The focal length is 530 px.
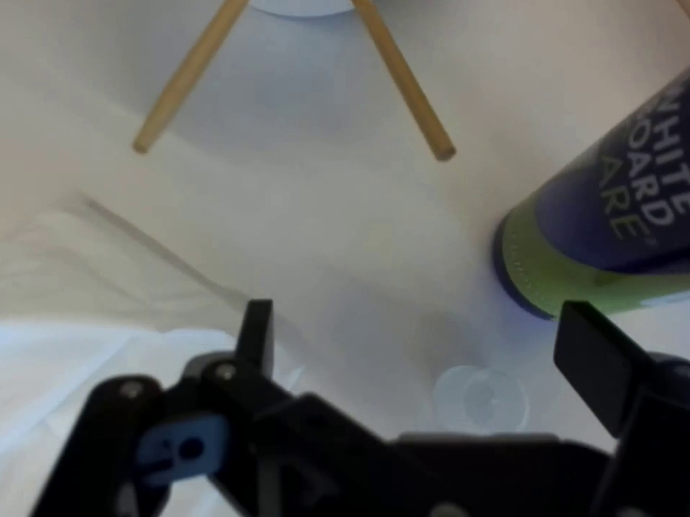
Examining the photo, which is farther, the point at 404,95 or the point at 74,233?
the point at 74,233

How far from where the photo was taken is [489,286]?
212mm

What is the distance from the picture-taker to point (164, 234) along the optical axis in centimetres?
20.7

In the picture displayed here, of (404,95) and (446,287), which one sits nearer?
(404,95)

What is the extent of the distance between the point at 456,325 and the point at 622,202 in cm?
9.1

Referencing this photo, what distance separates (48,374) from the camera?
17.0 centimetres

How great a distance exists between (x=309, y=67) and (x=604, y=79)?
128mm

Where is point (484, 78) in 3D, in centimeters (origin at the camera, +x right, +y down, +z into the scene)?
(6.0, -7.8, 23.3)

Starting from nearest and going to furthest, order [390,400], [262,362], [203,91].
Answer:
[262,362]
[390,400]
[203,91]

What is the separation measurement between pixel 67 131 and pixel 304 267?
0.373 ft

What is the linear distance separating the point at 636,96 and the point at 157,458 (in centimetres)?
23.7

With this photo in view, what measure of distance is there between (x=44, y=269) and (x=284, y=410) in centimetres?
12.3

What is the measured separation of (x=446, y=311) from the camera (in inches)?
8.22

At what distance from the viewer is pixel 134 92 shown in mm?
219

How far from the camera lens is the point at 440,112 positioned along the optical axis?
0.746 ft

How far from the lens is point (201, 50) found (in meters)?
0.120

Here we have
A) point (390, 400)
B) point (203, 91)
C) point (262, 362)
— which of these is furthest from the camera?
point (203, 91)

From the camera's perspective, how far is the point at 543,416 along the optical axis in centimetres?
20.3

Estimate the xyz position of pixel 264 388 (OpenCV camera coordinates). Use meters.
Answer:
(-0.016, 0.027, 0.107)

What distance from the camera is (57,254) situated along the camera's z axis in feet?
0.582

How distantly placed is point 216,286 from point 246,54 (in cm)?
10.2

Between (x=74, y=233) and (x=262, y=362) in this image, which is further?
(x=74, y=233)

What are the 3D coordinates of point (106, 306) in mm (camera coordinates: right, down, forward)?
(-79, 16, 171)
